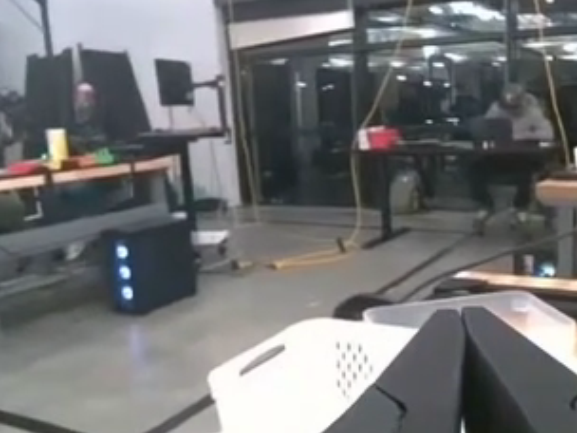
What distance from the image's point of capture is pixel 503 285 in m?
0.84

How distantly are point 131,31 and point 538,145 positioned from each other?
11.432 feet

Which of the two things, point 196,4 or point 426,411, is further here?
point 196,4

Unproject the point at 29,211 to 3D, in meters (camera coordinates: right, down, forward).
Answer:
(-1.466, -0.025, 3.920)

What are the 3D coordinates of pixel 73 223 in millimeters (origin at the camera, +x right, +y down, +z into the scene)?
(-1207, 41, 3846)

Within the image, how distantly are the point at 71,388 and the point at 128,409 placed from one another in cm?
40.1

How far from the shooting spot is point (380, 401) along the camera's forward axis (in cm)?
6.8

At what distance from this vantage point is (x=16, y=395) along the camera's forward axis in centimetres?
275.8

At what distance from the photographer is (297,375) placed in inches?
21.22

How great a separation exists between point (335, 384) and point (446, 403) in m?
0.50

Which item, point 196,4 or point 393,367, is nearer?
point 393,367

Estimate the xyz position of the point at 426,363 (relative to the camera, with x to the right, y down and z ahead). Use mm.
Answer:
(18, 19, 78)

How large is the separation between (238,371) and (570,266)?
1.68m

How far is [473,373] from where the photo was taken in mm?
83

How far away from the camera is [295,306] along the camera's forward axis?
3.48 metres

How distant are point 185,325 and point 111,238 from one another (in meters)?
0.72

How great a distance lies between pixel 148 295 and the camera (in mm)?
3791

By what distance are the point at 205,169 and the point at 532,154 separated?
2667 mm

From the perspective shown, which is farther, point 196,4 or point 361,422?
point 196,4

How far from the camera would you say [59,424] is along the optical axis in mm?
2449

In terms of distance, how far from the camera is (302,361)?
547 mm
